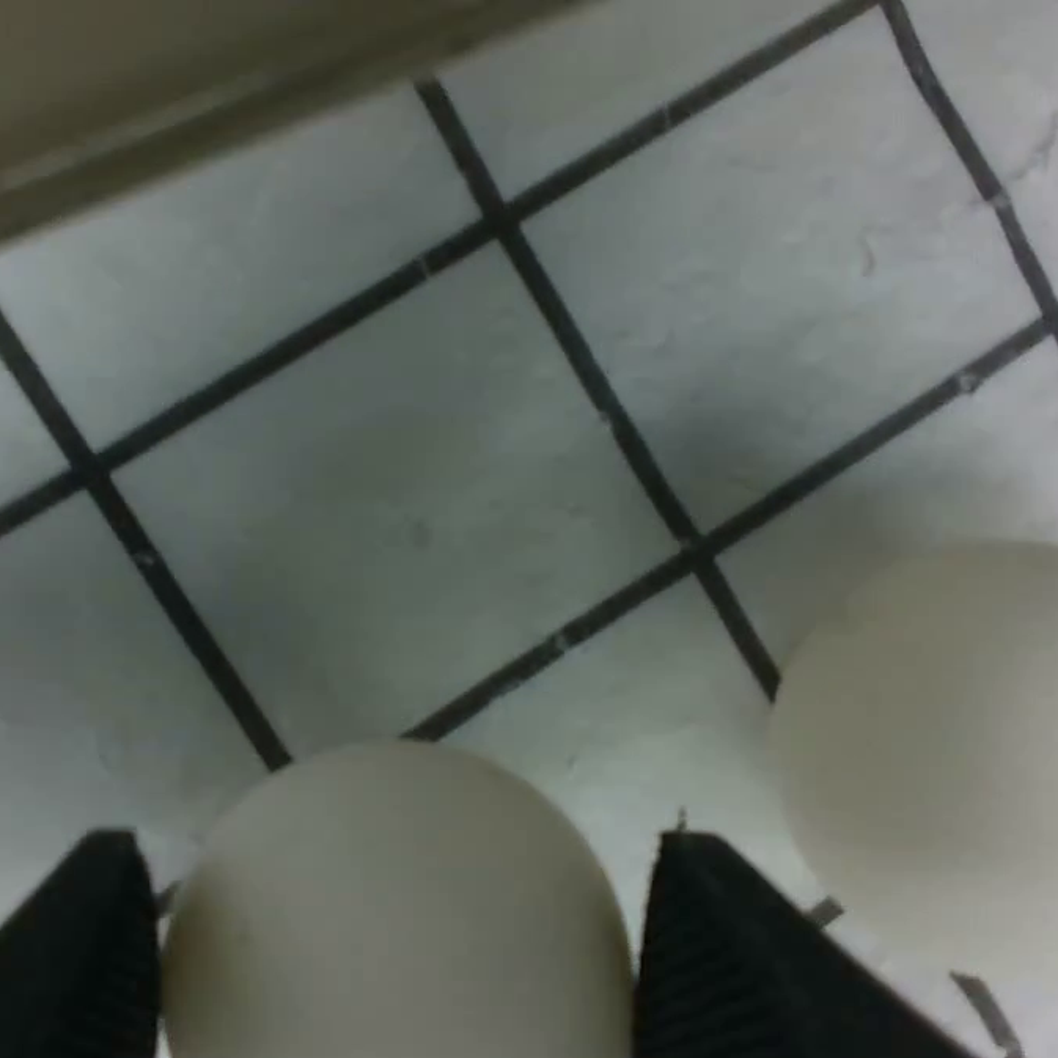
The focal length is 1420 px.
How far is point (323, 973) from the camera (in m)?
0.10
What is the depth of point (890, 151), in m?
0.14
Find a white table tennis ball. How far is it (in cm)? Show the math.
Pixel: (395, 972)
Opposite edges: (167, 936), (624, 936)
Apparent span = 624 − 167 = 457 px
Physical span ≈ 3.6 cm
Depth = focal length × physical span / apparent span = 1420 × 3.6 / 457 = 11.2 cm
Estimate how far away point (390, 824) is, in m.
0.11
